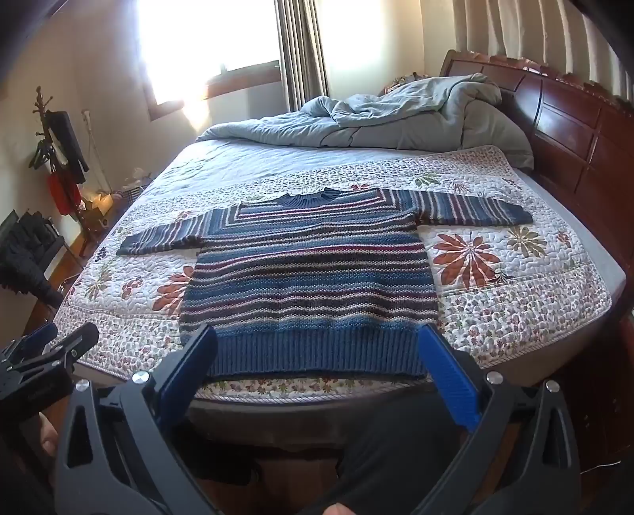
Estimate the real-world distance between the point at (337,367) and the point at (225,210). Measure in m. Reply in plain English. Around 0.590 meters.
From this vantage point, how far off is the point at (293,128) in m? Reply in plain English. 1.161 meters or so.
What depth does the camera see the point at (337,367) at in m? Reply in plain English. Estimated at 0.337 meters.
For this photo, is the point at (129,148) or the point at (194,156) closer to the camera? Reply in plain English. The point at (194,156) is nearer the lens.
In terms of distance from the camera, by what margin does the point at (245,451) exceed the point at (184,305) in m? Reply in plain English. 0.132 meters, approximately.
The point at (225,210) — depth in m? Reply in plain English. It's roughly 0.717 meters from the lens.
Calculate the distance from the point at (245,451) to the point at (129,148). Measure in m. Reply in plain English. Around 2.869 meters.
